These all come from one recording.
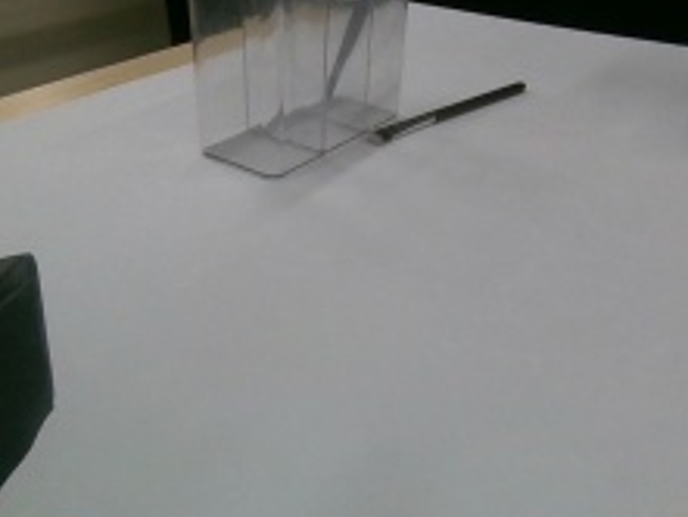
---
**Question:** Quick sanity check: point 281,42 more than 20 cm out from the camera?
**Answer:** yes

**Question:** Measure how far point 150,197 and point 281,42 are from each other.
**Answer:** 10.2 cm

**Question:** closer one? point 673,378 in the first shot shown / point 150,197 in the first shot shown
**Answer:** point 673,378 in the first shot shown

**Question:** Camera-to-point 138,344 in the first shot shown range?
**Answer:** 24.5 cm

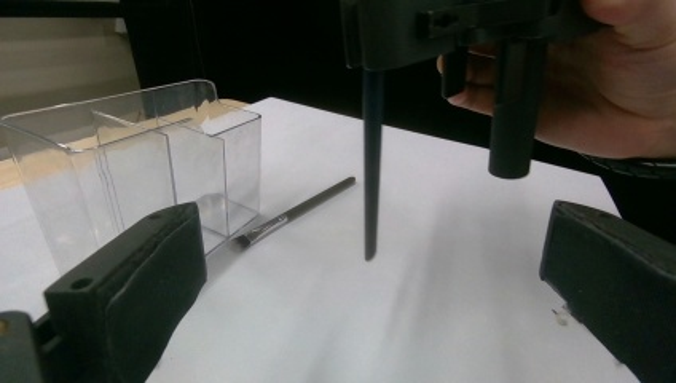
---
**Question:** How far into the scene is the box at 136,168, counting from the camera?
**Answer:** 16.7 cm

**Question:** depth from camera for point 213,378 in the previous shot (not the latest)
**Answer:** 23.2 cm

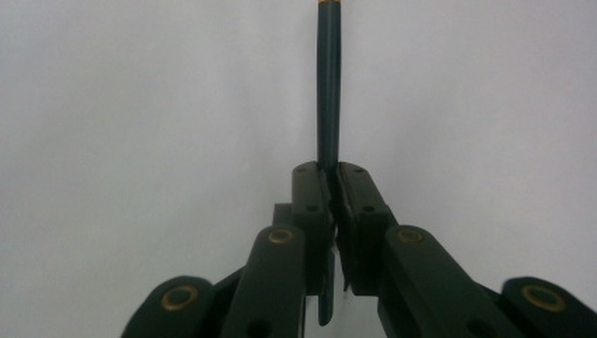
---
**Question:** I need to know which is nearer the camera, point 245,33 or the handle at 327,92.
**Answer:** the handle at 327,92

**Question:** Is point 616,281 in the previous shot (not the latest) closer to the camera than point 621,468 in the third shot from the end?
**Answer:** yes

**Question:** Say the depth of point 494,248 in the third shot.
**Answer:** 13.5 cm

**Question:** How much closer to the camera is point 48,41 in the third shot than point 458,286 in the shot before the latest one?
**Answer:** 11.9 cm

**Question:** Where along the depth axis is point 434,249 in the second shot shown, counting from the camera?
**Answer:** 27.7 cm

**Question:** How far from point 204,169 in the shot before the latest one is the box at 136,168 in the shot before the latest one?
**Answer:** 4.7 cm

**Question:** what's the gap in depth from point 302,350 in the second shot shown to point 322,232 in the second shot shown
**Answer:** 9.3 cm

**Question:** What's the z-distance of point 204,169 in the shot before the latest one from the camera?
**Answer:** 21.0 cm

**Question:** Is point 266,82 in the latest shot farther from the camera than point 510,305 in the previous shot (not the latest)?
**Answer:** no

